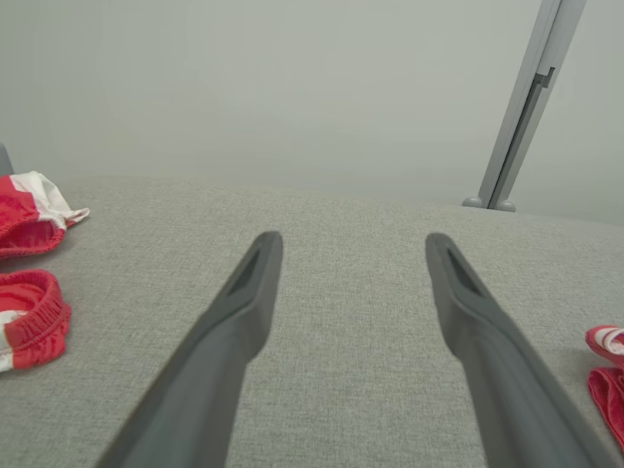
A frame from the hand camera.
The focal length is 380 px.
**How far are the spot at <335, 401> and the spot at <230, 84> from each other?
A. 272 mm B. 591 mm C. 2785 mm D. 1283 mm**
B

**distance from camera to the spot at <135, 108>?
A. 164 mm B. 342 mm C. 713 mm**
C

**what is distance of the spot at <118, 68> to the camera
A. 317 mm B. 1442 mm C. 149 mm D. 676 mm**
D

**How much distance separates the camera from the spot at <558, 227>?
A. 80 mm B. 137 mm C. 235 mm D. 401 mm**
D

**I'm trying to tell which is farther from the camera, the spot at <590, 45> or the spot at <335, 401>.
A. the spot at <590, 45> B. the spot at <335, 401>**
A

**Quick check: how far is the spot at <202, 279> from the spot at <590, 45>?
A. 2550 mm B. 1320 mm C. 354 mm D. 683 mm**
D

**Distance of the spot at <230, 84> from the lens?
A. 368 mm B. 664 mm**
B

